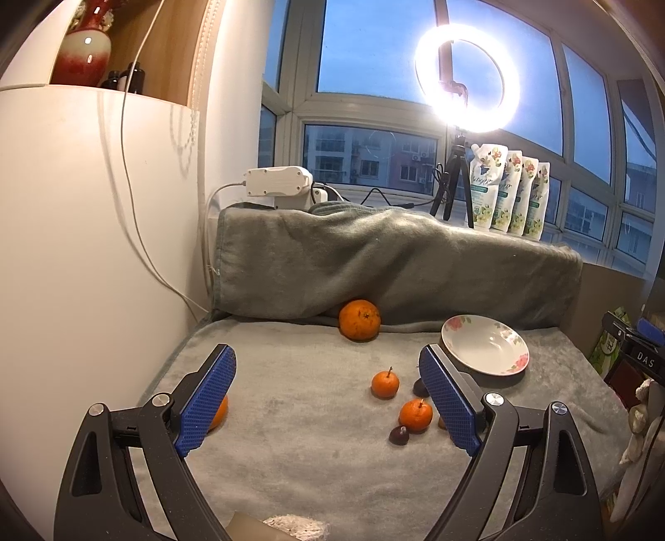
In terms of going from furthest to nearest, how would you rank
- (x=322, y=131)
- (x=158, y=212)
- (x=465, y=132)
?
(x=322, y=131) → (x=465, y=132) → (x=158, y=212)

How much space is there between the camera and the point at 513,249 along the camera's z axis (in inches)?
15.65

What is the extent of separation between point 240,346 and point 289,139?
3.116 ft

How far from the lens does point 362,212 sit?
42.0cm

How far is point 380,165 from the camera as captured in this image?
107.0 cm

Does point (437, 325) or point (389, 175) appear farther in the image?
point (389, 175)

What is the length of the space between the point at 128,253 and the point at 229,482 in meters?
0.288

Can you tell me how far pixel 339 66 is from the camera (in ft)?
2.915

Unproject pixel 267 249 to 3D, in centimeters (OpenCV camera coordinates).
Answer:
(-10.3, -4.6, 42.6)

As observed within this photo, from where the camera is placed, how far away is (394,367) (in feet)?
1.206

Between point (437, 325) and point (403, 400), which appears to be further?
point (437, 325)

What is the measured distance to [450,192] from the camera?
457 mm

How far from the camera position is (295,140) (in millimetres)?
1019

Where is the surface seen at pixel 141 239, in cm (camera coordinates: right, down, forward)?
(-24.8, -4.8, 27.2)

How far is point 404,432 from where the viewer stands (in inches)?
9.60

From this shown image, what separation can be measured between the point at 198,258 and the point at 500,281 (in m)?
0.585

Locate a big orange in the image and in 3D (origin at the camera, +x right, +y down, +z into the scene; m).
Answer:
(359,321), at (0.053, 0.074, 0.415)

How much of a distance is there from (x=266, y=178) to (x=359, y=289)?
0.253 meters

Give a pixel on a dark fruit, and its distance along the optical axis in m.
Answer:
(399, 436), 0.241 m
